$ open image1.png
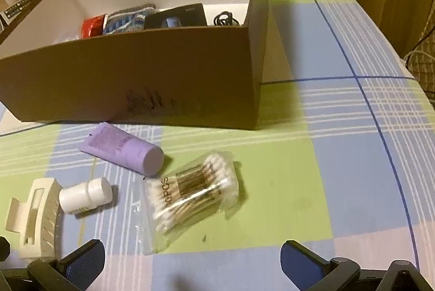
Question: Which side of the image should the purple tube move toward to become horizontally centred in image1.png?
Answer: Right

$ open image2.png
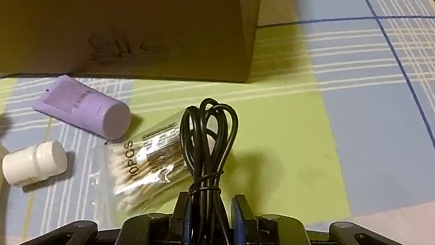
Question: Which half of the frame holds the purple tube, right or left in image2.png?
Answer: Left

